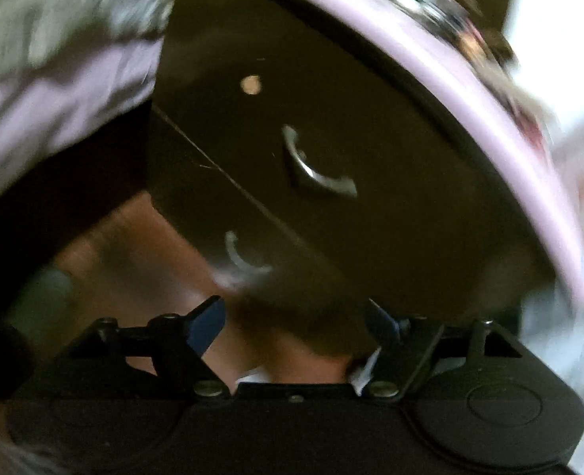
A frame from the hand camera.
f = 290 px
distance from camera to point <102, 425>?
Approximately 0.039 metres.

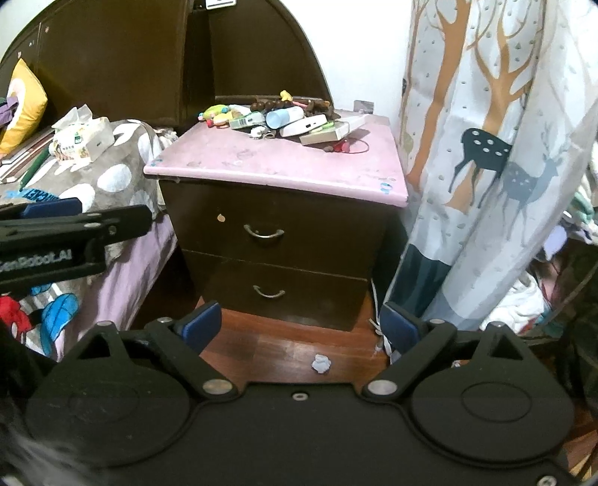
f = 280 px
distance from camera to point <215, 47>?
Approximately 0.582 metres.

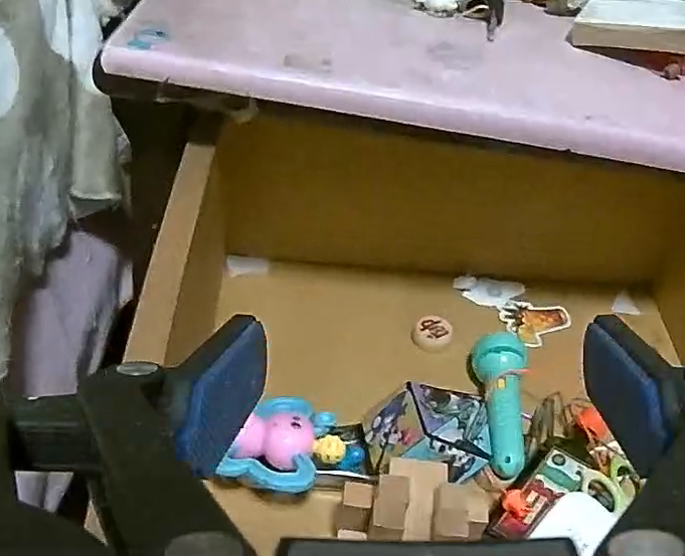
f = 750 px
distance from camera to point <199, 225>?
Approximately 0.373 metres.

